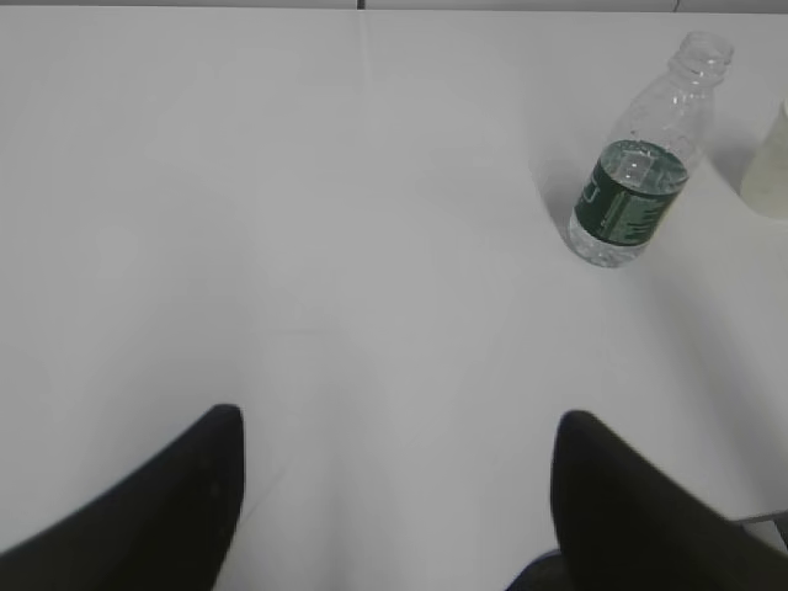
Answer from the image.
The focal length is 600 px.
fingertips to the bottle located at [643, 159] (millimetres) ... 347
